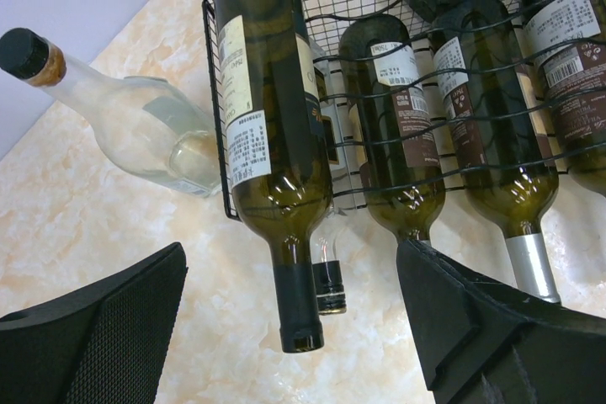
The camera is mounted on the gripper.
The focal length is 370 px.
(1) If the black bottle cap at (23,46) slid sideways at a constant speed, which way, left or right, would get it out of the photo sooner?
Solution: Left.
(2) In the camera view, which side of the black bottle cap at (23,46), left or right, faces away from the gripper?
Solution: Left.
